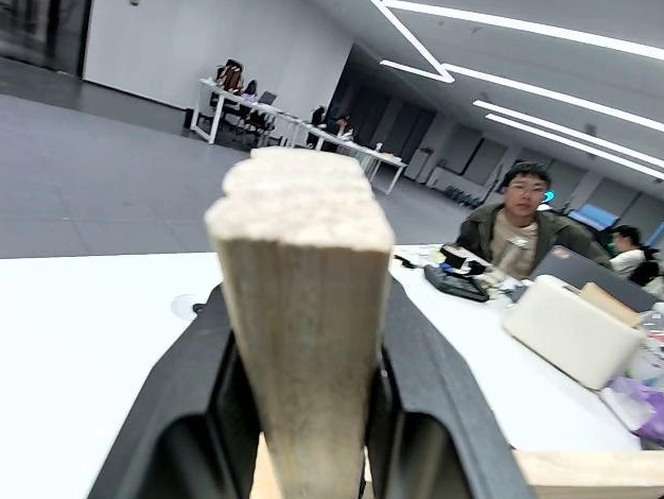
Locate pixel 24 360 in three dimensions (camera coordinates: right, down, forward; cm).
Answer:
(-28.5, 10.3, 29.0)

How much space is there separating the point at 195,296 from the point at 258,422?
0.436 meters

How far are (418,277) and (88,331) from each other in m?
0.787

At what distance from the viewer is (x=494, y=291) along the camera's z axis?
3.722 feet

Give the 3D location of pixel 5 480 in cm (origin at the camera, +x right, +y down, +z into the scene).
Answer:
(-23.0, 16.3, 21.0)

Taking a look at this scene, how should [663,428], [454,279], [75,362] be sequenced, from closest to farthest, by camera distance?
[75,362], [663,428], [454,279]

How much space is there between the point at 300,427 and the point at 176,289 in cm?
45.1

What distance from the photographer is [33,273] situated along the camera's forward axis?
0.382m

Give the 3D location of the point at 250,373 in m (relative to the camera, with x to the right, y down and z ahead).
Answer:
(-0.015, 0.023, 0.060)

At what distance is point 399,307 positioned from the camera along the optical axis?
0.067m

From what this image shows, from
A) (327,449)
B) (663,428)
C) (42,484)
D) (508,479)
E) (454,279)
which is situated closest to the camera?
(508,479)

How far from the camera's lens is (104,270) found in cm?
43.7

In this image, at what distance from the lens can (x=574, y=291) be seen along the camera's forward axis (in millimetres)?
792

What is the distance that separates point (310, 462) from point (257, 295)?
47 mm

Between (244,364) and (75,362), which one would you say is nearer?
(244,364)

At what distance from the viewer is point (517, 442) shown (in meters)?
0.459

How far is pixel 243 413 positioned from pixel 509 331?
92.8 centimetres

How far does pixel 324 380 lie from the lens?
60mm

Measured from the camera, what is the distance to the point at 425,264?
3.525ft

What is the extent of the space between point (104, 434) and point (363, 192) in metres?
0.329

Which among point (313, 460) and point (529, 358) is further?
point (529, 358)

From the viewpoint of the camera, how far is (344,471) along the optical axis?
2.97 inches

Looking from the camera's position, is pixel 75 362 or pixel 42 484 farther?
pixel 75 362
